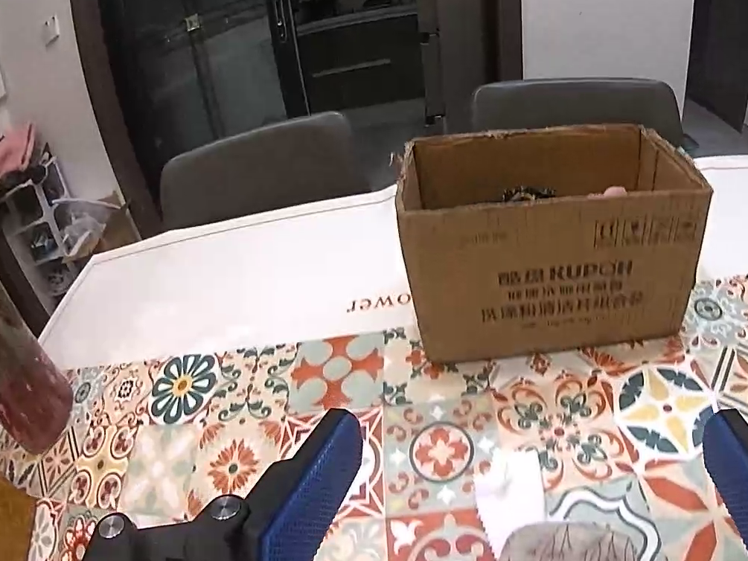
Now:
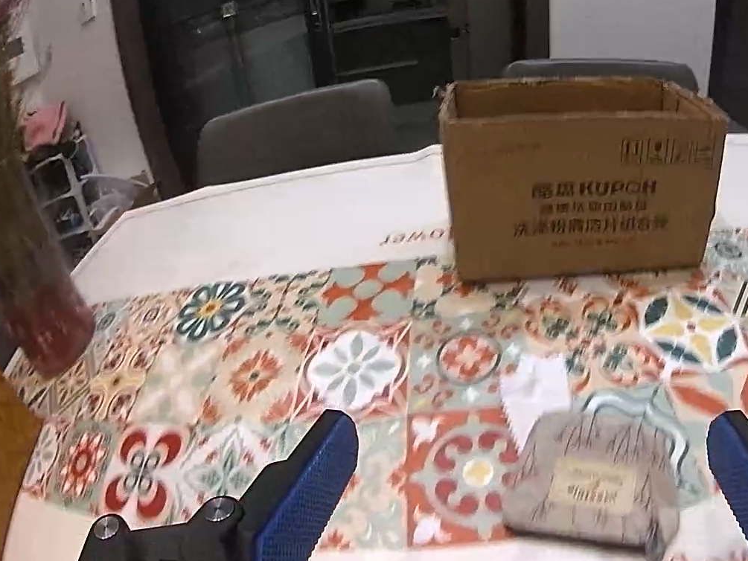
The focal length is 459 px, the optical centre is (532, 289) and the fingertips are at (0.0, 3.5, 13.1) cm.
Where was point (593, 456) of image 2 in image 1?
out of view
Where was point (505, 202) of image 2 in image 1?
[471, 290]
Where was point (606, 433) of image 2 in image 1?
[578, 547]
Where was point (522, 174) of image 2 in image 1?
[488, 264]
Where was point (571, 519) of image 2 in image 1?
out of view
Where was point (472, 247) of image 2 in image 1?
[438, 334]
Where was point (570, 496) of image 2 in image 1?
out of view
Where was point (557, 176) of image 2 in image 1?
[525, 264]
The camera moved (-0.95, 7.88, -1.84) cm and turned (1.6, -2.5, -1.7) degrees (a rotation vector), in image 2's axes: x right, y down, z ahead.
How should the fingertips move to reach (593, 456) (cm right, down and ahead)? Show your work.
In image 1: out of view, so can't triangulate
Depth by eye ≈ 25.3 cm
Right of the camera ≈ 3.5 cm
Down from the camera ≈ 9.8 cm
Offset = (right, down, depth) − fingertips = (3.5, 9.8, 25.3) − (0.0, 3.5, 13.1) = (3.5, 6.3, 12.2) cm
Between the fingers? no
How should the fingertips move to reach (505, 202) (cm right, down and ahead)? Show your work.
In image 1: (471, 290)
Lens distortion: small
Corrected for the turn = (471, 290) rotated by (-1.6, 2.5, 1.7) degrees = (491, 301)
Parallax in y = 301 − 202 = 99 px
Pixels from centre = 301 − 289 = 12 px
Depth = (focal length × move down − pixels from centre × move ahead) ÷ parallax = (459 × 7.88 − 12 × (-1.84)) ÷ 99 = (3616.92 − (-22.08)) ÷ 99 = 3639 ÷ 99 = 36.8 cm
Right of the camera = (x − centre x) × depth ÷ focal length = (505 − 532) × 36.8 ÷ 459 = -2.2 cm
Down from the camera = (y − centre y) × depth ÷ focal length = (202 − 289) × 36.8 ÷ 459 = -7.0 cm
Offset = (right, down, depth) − fingertips = (-2.2, -7.0, 36.8) − (0.0, 3.5, 13.1) = (-2.2, -10.5, 23.7) cm
Between the fingers? no
